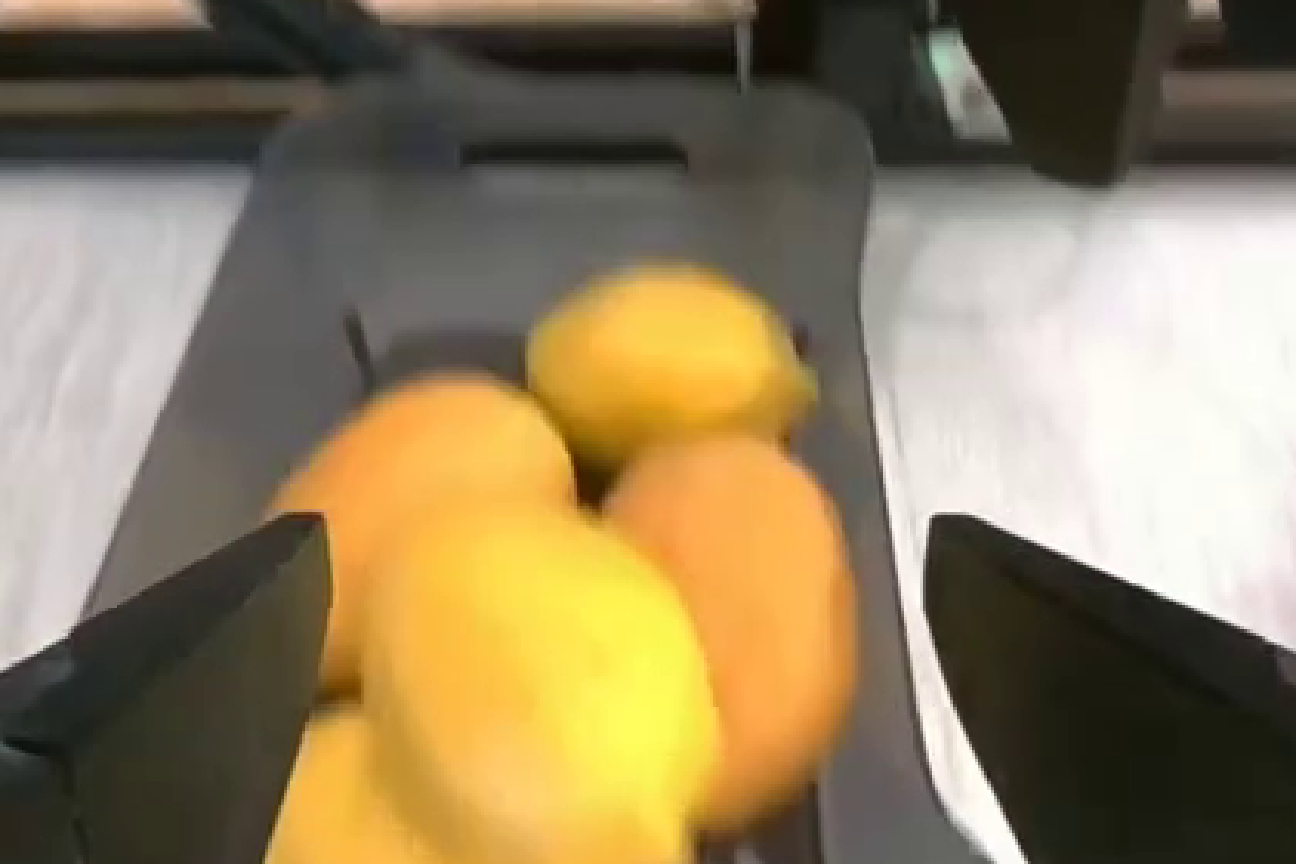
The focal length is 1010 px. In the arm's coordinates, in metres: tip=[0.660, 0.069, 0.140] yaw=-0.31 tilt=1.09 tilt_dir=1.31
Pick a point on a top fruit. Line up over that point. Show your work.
Top fruit: at (541, 698)
Going straight down, the gripper lands at: (647, 716)
Error right in the image ≈ -0.014 m
Error up in the image ≈ 0.002 m
Image right, in the arm's axes = (cos(yaw), sin(yaw)) = (cos(-0.31), sin(-0.31)) = (0.952, -0.305)
Image up, in the arm's axes = (-sin(yaw), cos(yaw)) = (0.305, 0.952)
Move = error right · image right + error up · image up = -0.014 · (0.952, -0.305) + 0.002 · (0.305, 0.952) = (-0.013, 0.006) m
Goal = tip + move = (0.660, 0.069) + (-0.013, 0.006) = (0.647, 0.075) m
Distance to move = √((-0.013)² + 0.006²) = 0.014 m
Lined up already (within 0.02 m)? 0.014 < 0.02, so yes
